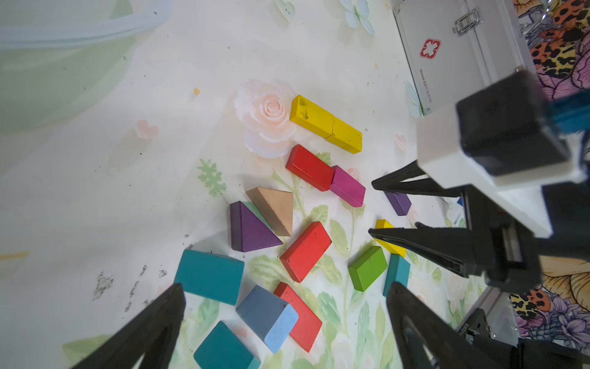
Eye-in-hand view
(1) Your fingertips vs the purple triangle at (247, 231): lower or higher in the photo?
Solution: Lower.
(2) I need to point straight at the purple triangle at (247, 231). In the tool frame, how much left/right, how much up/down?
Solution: Left: 36 mm, then down: 32 mm.
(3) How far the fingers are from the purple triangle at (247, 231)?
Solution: 93 mm.
